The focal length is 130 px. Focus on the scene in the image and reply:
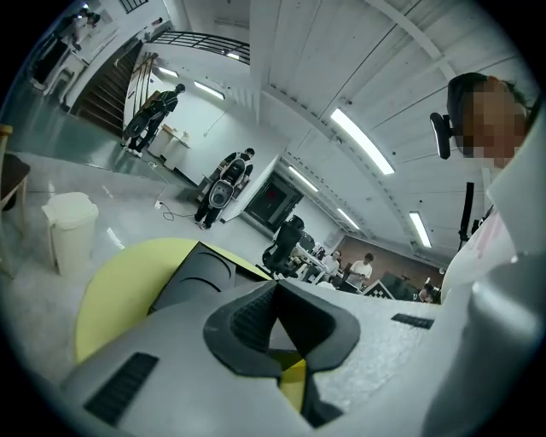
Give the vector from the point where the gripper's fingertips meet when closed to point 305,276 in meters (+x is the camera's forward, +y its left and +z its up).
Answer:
(2.809, -0.757, -1.395)

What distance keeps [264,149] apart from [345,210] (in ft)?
10.893

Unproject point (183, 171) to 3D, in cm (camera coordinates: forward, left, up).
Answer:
(291.8, 239.5, 120.4)

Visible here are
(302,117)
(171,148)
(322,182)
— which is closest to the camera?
(302,117)

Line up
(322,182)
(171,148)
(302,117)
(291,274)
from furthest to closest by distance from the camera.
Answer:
(322,182) > (171,148) > (302,117) > (291,274)

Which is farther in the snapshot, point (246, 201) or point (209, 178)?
point (246, 201)

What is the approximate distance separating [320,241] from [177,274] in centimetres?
473.5

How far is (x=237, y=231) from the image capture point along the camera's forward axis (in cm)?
337.2

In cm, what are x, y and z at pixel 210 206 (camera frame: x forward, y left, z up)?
(218.2, 115.0, 18.6)

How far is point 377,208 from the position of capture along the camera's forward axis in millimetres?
3071

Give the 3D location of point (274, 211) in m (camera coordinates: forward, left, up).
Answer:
(4.560, -0.002, 0.215)

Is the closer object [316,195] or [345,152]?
[345,152]

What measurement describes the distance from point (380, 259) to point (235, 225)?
4.968 m

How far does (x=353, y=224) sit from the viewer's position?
4109 millimetres

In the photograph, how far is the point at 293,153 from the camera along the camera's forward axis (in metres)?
3.806

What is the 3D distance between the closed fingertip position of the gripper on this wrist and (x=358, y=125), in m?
2.016

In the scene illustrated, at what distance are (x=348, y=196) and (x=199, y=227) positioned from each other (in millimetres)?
4141

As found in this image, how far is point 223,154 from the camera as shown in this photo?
303.6 cm

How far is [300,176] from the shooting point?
3903 mm

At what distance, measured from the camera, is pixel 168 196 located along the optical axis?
6.549ft

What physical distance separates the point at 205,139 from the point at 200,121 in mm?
648

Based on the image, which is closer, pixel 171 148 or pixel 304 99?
pixel 304 99

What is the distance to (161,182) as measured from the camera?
1.671 m

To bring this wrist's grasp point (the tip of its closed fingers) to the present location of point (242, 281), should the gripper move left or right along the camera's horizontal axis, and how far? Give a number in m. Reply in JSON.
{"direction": "left", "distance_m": 0.082}

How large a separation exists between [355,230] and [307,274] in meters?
2.664

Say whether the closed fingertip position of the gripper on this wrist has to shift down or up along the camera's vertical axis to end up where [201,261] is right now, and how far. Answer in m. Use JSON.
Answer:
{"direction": "down", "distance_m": 0.032}

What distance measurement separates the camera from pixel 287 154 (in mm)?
4042
